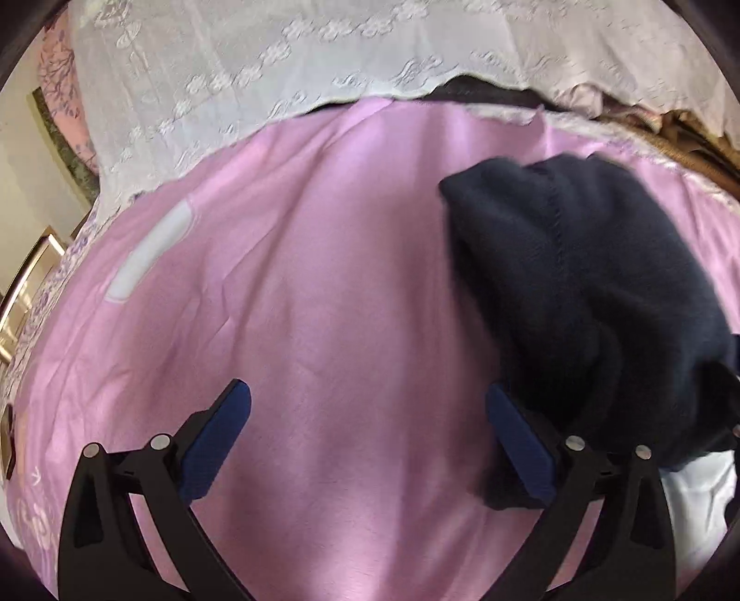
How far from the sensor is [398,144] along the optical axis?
0.851 ft

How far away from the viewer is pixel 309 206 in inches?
8.18

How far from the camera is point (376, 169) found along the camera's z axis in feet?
0.779

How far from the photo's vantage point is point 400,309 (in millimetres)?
154

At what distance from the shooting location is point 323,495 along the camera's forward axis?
0.098 meters

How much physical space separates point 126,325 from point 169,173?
42.7cm

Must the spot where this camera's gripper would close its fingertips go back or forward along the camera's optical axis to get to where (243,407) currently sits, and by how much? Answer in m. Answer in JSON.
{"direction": "back", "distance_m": 0.030}

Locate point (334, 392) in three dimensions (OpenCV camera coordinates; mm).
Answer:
(-15, 42, 128)

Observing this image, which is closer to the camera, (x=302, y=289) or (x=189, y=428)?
(x=189, y=428)

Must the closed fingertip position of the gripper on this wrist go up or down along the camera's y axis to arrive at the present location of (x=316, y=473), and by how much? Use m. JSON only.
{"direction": "down", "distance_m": 0.037}

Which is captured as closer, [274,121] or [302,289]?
[302,289]

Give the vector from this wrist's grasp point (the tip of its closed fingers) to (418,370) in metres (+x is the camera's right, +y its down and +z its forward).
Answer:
(0.025, -0.002, 0.005)

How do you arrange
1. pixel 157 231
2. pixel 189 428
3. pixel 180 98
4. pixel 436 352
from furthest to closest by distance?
pixel 180 98 > pixel 157 231 > pixel 436 352 > pixel 189 428

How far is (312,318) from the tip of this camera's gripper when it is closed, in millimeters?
46

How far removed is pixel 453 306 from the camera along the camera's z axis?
153 millimetres

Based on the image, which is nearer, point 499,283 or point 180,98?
point 499,283

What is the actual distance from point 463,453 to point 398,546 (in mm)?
52

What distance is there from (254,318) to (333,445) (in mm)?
92

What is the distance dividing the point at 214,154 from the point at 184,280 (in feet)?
1.072

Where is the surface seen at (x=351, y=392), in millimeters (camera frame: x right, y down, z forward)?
(-7, 42, 128)

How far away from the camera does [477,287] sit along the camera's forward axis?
0.154 m

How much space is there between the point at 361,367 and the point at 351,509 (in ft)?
0.222

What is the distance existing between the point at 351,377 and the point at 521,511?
0.103 m

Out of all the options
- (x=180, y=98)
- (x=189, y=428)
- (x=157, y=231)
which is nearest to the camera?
(x=189, y=428)

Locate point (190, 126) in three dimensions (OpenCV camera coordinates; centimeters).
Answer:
(-34.3, -34.3, 39.5)

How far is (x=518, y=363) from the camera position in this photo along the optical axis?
103mm

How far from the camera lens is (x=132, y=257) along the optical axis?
24.3 cm
